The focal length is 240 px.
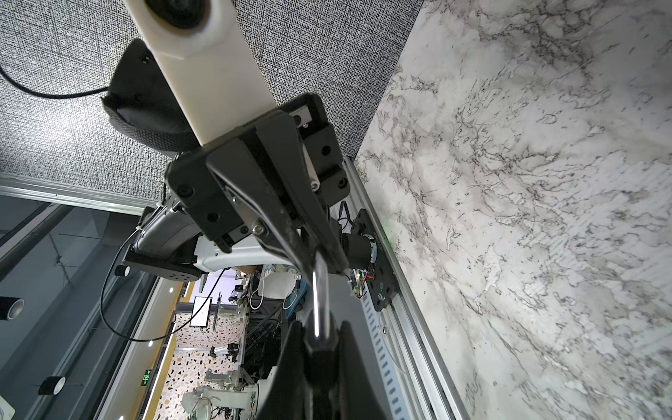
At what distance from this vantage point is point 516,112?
0.834ft

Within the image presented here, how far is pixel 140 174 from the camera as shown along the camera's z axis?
25.00 inches

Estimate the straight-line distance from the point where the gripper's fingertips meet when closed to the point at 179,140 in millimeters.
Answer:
173

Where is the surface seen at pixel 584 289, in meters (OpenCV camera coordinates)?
(0.200, 0.064, 0.181)

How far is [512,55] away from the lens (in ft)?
0.885

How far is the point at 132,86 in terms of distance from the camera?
0.156 metres

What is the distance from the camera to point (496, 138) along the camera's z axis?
27.1 cm

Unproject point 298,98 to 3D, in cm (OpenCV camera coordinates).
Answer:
(-1.7, -6.0, 14.6)

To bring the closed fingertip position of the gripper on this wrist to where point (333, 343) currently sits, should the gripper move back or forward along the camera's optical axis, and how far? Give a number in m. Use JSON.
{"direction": "back", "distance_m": 0.020}

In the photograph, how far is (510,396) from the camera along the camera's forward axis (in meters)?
0.215

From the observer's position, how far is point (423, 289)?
33.4cm

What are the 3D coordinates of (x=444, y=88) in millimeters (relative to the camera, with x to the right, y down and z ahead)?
(185, -165, 365)

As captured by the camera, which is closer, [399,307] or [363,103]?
[399,307]

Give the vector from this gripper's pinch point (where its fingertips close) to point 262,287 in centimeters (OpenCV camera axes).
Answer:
(-23.9, 25.0, 78.6)

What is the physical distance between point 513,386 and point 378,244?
0.253 metres

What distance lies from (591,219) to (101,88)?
2.669ft

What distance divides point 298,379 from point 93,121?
75.6 cm

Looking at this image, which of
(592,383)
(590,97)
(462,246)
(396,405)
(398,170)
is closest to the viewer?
(592,383)

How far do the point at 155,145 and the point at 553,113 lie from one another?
0.357 m

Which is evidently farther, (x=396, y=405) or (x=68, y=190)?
(x=68, y=190)

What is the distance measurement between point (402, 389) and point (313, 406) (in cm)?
34.6

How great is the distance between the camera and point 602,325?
170 mm

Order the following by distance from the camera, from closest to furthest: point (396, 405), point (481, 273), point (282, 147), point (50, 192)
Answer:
point (282, 147) → point (481, 273) → point (396, 405) → point (50, 192)

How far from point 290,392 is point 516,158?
29.3 centimetres

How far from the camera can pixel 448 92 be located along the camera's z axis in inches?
13.91

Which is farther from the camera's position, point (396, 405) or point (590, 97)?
point (396, 405)

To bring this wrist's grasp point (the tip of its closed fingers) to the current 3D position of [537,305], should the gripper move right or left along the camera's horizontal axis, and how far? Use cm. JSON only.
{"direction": "right", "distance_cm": 18.8}
